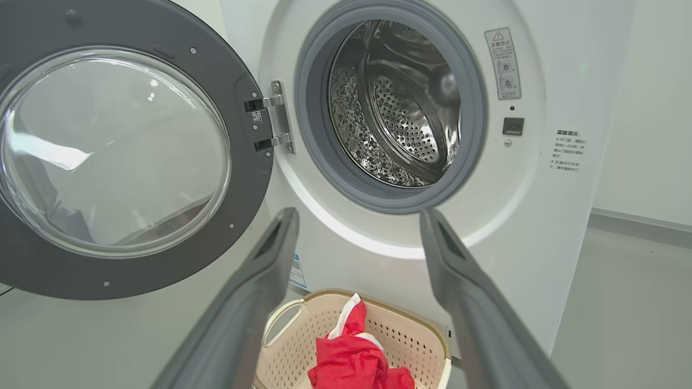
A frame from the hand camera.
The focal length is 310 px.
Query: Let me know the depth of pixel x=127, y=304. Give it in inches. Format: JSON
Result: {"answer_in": 32.0}
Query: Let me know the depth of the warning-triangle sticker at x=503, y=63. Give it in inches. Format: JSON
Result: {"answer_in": 13.3}
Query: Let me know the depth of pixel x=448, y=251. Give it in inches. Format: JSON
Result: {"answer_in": 3.4}
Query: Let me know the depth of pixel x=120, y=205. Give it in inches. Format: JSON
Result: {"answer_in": 16.0}
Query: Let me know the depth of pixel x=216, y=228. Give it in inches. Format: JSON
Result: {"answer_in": 20.7}
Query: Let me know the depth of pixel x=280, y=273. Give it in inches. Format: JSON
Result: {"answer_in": 3.3}
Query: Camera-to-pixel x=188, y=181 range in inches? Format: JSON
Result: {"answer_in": 18.4}
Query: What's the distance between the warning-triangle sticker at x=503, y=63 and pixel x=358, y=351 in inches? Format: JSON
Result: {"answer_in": 17.2}
